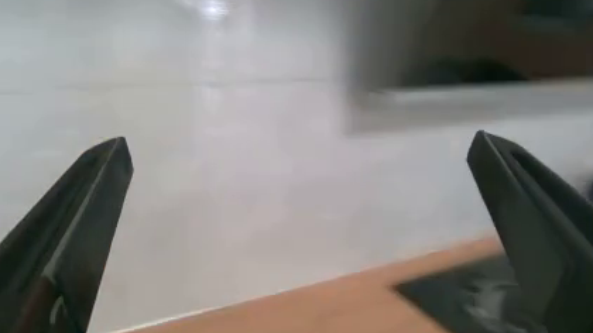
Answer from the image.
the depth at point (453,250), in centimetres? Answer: Roughly 114.4 cm.
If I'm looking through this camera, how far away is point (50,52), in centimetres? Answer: Close to 57.5 cm.
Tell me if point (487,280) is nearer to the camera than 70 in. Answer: Yes
